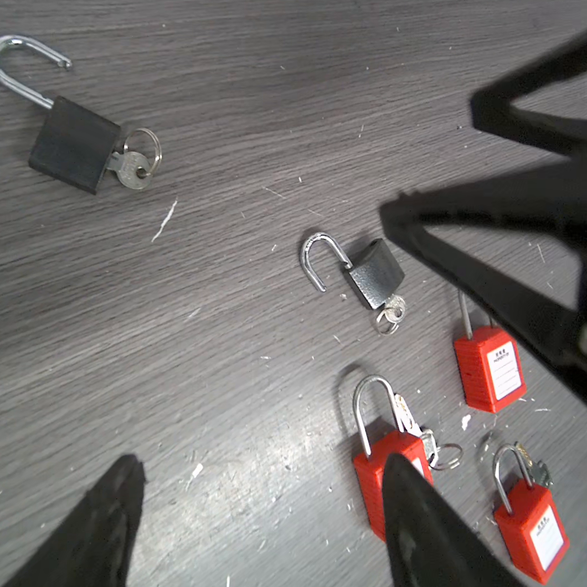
If the image is given a quarter turn counterclockwise, would the small black padlock seen at [80, 140] end up above or below the red padlock seen at [530, 521]?
=> below
Which vertical line of a 3x3 composition grid lies closer to the small black padlock seen at [80, 140]: right or left?
=> left
Cropping away the upper part of the picture bit by bit, which of the small grey padlock seen at [375, 272] or the small black padlock seen at [80, 140] is the last to remain?
=> the small grey padlock
From the camera's own point of view, is the red padlock seen at [530, 521] toward its right or left?
=> right
